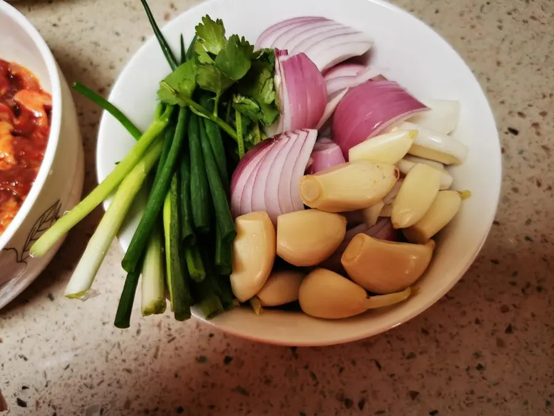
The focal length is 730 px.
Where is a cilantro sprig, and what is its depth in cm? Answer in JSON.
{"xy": [226, 82], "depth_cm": 27.4}
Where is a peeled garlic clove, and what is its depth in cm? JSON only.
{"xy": [348, 186], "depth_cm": 25.7}
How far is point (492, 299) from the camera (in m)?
0.30
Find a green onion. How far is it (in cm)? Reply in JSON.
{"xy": [156, 198], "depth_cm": 26.4}
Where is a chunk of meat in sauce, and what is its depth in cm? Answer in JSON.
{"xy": [34, 105], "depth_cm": 30.0}
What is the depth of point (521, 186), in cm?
31.9
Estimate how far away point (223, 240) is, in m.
0.25
